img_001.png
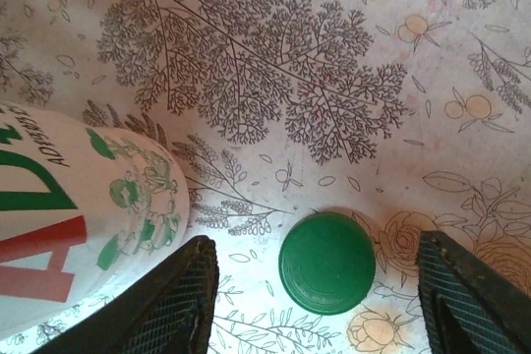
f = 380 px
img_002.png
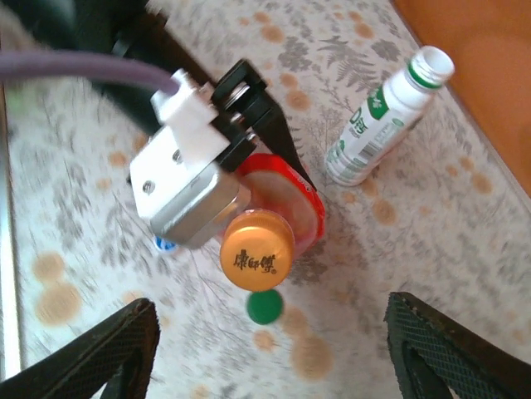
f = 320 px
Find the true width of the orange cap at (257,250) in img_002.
2.9 centimetres
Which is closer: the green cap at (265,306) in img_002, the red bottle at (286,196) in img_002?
the red bottle
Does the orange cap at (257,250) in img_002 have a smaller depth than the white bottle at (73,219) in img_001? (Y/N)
N
